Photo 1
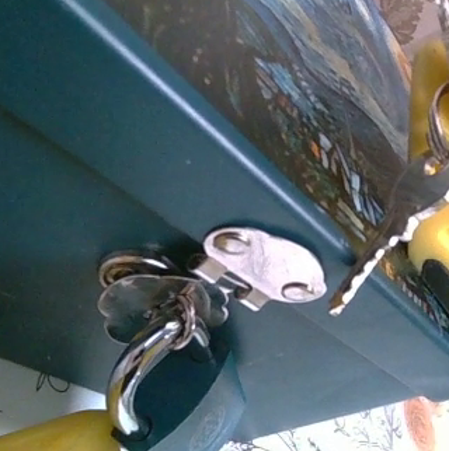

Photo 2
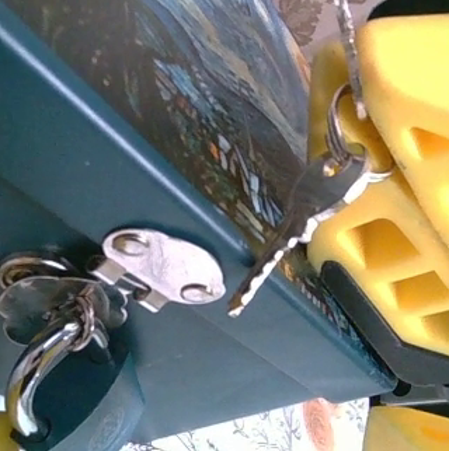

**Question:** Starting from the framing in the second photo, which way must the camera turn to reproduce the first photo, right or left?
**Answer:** left

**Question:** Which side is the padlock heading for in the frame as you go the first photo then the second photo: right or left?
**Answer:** left

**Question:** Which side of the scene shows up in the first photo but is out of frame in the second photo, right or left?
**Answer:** left

